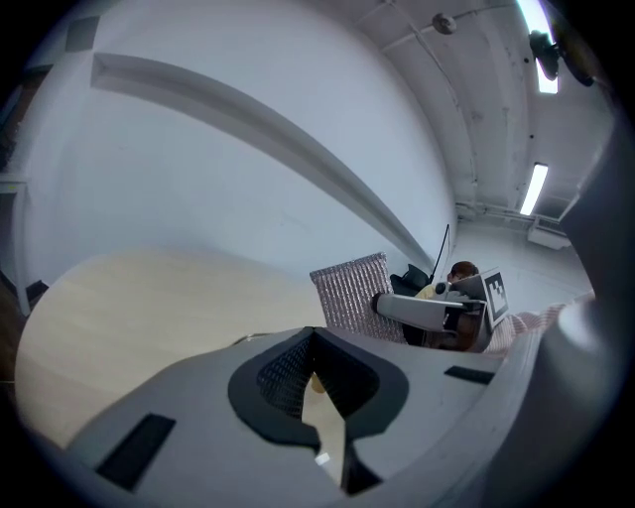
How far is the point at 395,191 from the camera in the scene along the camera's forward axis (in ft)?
3.74

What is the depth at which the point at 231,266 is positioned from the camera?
0.60 metres

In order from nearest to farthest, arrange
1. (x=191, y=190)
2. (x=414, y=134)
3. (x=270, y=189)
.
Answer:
(x=191, y=190)
(x=270, y=189)
(x=414, y=134)

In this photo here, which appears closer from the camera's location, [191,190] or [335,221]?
[191,190]

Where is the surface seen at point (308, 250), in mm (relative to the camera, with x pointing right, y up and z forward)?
(-62, 3, 1025)

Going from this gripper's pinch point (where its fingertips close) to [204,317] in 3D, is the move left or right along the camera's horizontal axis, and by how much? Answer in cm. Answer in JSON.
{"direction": "left", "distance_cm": 23.0}

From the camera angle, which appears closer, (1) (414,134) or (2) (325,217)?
(2) (325,217)

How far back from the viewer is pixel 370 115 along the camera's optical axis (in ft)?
2.68

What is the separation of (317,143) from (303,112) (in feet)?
0.58

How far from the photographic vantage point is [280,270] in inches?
36.83

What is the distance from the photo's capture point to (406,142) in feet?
3.61

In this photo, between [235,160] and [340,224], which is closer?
[235,160]

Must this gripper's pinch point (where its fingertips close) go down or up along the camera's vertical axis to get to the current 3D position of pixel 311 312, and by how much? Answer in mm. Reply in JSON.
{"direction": "down", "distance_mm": 158}

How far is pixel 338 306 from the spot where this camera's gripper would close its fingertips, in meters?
0.05

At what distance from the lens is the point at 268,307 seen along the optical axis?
1.320 feet

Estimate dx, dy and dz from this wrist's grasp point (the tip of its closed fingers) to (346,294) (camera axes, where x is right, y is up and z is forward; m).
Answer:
(0.025, 0.005, 0.051)

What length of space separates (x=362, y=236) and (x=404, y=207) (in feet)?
1.67

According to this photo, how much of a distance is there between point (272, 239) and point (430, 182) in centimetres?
195.1

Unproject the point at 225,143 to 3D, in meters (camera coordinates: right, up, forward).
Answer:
(-0.453, 0.536, 0.580)

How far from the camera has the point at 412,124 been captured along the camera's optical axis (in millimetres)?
1107

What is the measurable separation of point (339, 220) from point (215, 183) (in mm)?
829

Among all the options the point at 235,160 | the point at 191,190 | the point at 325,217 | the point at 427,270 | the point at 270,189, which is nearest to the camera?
the point at 191,190

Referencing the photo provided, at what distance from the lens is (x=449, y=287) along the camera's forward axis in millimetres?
170

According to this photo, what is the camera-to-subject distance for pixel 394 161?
105.3 centimetres

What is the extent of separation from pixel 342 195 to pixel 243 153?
0.70 meters

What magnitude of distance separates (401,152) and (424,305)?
1480 mm

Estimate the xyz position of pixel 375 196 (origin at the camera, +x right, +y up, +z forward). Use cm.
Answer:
(43.8, 40.5, 104.2)
